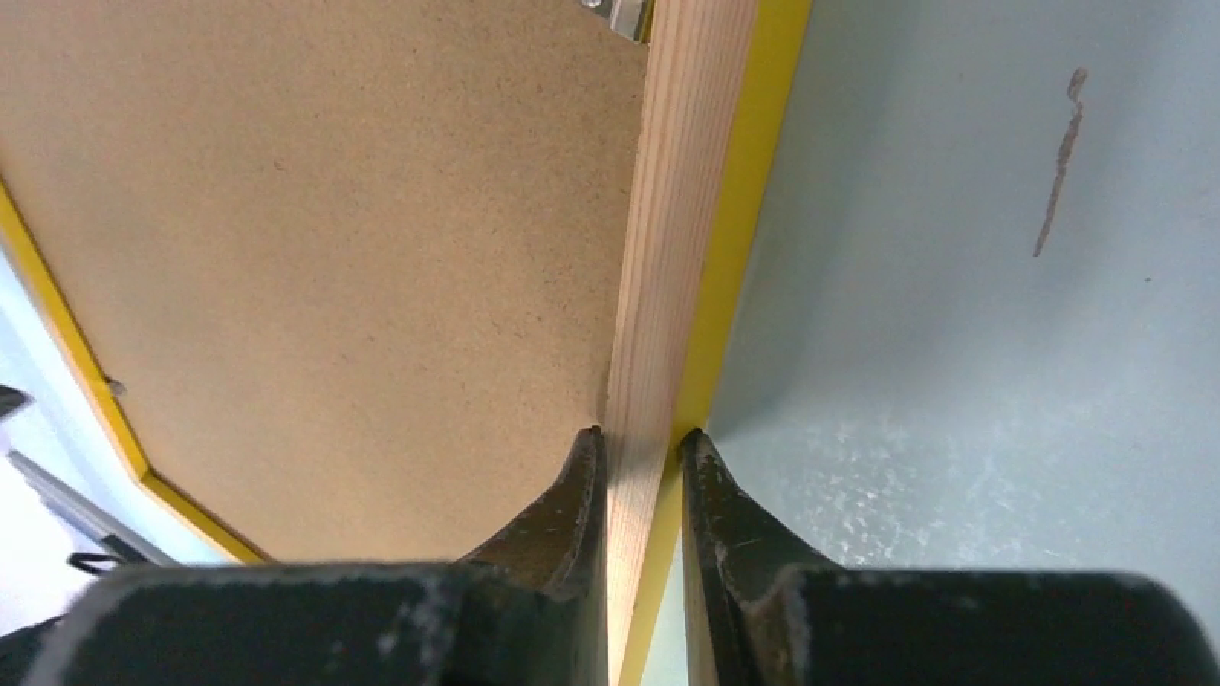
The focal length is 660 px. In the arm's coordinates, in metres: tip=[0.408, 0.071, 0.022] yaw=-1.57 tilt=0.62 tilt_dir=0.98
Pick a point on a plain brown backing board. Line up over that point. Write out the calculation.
Plain brown backing board: pixel (317, 179)
Where the gripper would land: (666, 429)
Offset right in the image ≈ -0.104 m
Offset up in the image ≈ 0.045 m
Image right, in the arm's axes = (cos(yaw), sin(yaw)) = (cos(-1.57), sin(-1.57)) = (0.001, -1.000)
Image up, in the arm's axes = (-sin(yaw), cos(yaw)) = (1.000, 0.001)
Move = offset right * image right + offset up * image up = -0.104 * (0.001, -1.000) + 0.045 * (1.000, 0.001) = (0.045, 0.104) m
Goal = tip + move = (0.408, 0.071) + (0.045, 0.104) = (0.453, 0.175) m
Length of the move = sqrt(0.045^2 + 0.104^2) = 0.113 m
Lined up before the move (within 0.02 m)? 0.113 >= 0.02, so no
